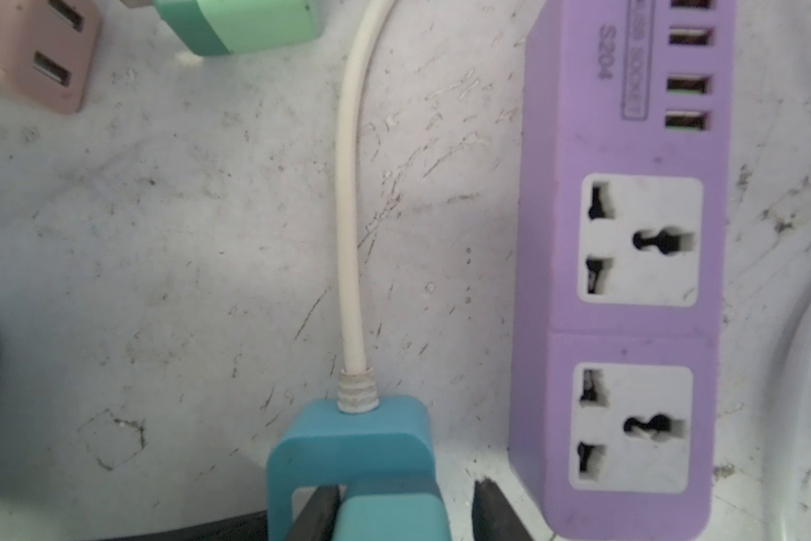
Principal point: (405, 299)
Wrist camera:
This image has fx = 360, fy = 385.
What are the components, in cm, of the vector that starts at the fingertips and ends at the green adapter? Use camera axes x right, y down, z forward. (-5.0, -13.1, 1.8)
